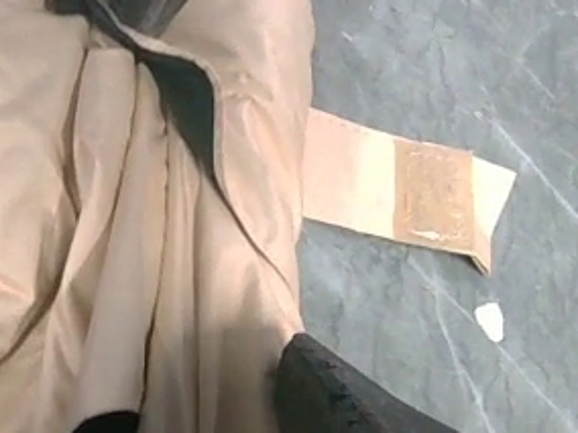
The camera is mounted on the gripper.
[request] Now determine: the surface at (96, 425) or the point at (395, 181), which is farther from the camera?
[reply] That would be the point at (395, 181).
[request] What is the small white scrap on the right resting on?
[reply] The grey, veined surface.
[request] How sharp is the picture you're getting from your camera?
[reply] It's somewhat soft and grainy, though the main shapes are still clear.
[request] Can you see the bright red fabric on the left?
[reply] The fabric there is beige, not red.
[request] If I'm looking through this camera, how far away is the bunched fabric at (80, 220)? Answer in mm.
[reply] I'd estimate 136 mm.
